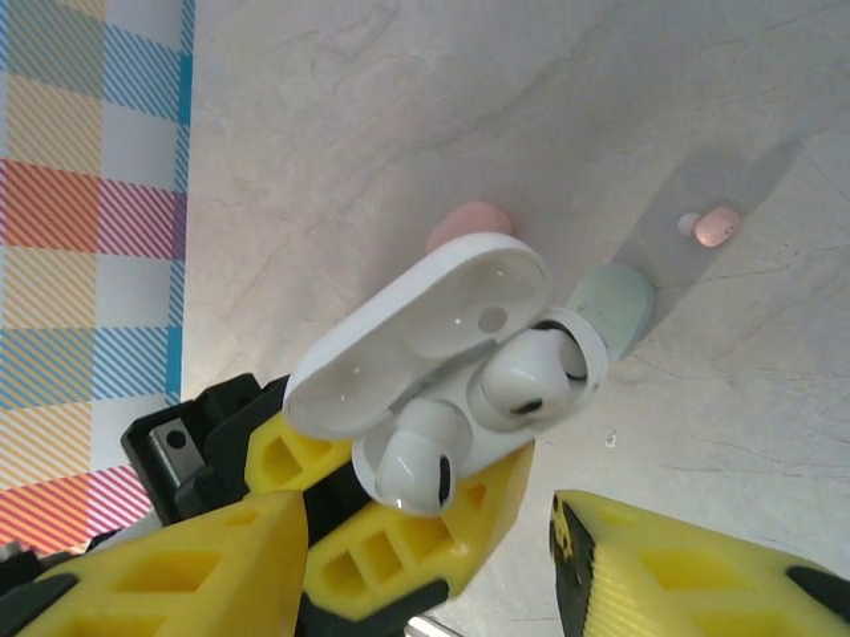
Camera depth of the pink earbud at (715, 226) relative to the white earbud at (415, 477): farther.
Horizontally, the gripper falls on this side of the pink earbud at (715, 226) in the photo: left
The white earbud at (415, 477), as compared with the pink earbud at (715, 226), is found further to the left in the image.
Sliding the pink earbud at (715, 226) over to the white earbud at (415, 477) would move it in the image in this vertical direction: down.
